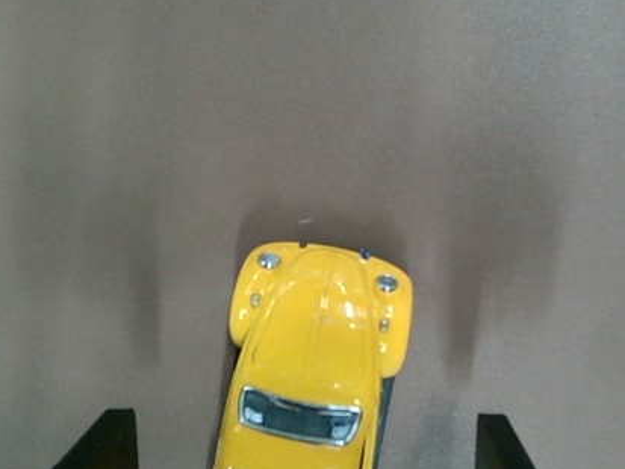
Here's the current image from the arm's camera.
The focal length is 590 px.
> Point to the yellow beetle car.
[306, 421]
